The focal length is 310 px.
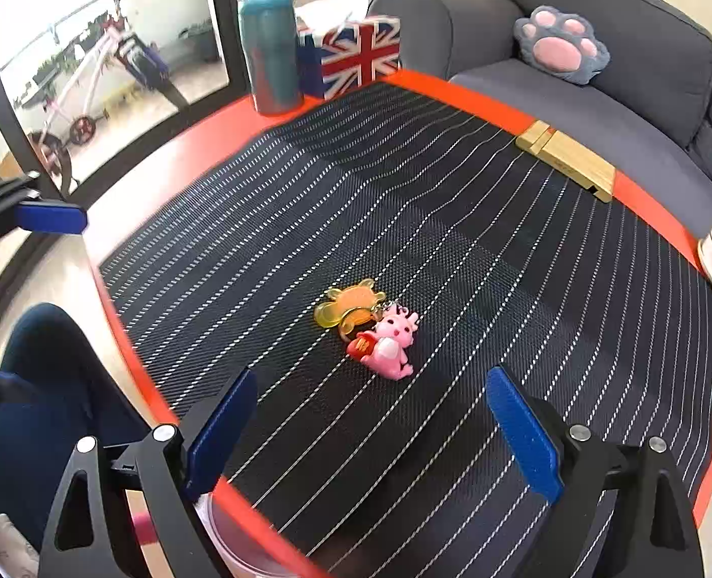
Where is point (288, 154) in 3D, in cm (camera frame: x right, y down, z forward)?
(-6.7, -13.1, 28.1)

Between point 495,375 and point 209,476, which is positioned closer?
point 209,476

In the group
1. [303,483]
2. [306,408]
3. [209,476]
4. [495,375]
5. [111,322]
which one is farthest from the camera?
[111,322]

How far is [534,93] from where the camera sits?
477 millimetres

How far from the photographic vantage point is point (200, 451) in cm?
6.9

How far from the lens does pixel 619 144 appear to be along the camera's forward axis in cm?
39.2

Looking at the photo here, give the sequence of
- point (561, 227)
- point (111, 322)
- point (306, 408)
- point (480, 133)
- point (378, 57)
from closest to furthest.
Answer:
point (306, 408), point (111, 322), point (561, 227), point (480, 133), point (378, 57)

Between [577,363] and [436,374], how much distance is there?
0.104 meters

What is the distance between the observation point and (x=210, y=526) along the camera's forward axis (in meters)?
0.128

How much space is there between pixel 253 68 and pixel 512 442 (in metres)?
0.416

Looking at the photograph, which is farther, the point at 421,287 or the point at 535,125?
the point at 535,125

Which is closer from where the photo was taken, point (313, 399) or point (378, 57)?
point (313, 399)

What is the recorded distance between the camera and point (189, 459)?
6.4cm

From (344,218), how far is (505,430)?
0.624 feet

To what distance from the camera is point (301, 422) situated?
0.163m

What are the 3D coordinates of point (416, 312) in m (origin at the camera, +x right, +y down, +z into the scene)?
(0.037, 0.015, 0.188)

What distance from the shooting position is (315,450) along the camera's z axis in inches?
6.08

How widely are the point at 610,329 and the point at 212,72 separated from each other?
2478 mm

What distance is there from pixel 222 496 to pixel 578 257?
31.7 cm

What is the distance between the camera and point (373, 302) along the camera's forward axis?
18.6 cm

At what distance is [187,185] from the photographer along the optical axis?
0.278 metres

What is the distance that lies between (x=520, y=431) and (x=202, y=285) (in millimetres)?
218

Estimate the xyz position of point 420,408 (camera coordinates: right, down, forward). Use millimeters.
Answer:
(36, 68, 166)
